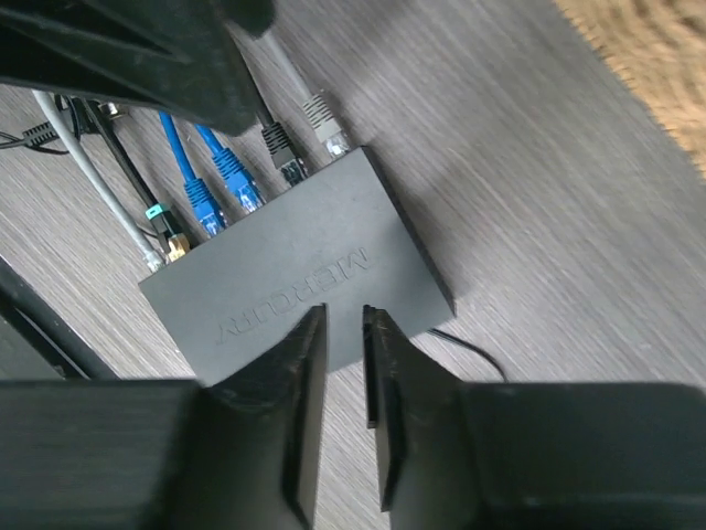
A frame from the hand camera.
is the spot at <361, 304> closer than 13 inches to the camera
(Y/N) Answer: Y.
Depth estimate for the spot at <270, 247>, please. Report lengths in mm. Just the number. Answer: 233
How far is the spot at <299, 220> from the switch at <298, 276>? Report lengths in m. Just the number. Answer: 0.031
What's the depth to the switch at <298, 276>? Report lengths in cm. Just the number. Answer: 23.4
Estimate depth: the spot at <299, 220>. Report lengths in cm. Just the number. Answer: 22.5
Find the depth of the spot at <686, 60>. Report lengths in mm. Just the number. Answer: 129
